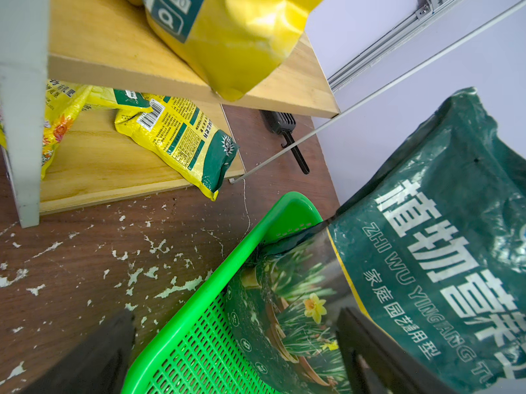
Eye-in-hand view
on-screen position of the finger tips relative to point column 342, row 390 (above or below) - above
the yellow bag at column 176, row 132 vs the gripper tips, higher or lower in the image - higher
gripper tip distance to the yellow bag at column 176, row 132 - 236 mm
